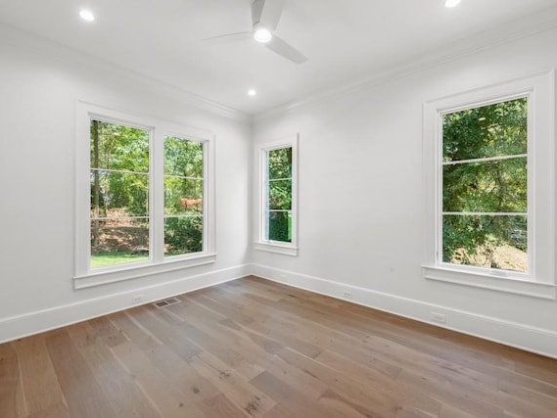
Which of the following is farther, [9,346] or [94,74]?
[94,74]

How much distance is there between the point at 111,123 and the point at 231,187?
78.3 inches

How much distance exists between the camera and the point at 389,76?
3.25 metres

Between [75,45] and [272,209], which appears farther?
[272,209]

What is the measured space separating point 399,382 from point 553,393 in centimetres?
104

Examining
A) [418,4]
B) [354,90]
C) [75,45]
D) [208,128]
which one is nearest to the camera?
[418,4]

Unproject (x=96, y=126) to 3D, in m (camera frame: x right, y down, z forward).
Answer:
(-2.23, -1.01, 3.13)

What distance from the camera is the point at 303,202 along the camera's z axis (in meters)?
4.13

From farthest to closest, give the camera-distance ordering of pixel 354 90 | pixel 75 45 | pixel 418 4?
pixel 354 90 > pixel 75 45 > pixel 418 4

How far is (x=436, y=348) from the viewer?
2412mm

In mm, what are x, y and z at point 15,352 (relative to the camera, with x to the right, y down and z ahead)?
(-2331, 1273, 2245)

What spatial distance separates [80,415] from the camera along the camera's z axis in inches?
62.8

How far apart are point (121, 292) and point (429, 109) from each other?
428 centimetres

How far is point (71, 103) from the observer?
283 centimetres

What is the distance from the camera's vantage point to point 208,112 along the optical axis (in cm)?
421

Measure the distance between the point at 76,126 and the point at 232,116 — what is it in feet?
7.70

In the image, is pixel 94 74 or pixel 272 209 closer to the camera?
pixel 94 74

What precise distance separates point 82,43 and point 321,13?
2.49m

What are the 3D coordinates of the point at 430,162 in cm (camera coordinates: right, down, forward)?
(169, -51, 294)

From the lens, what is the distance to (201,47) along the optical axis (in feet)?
9.11

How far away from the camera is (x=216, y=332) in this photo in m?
2.68

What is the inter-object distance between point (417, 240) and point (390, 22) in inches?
88.9

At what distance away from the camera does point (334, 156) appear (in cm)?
377
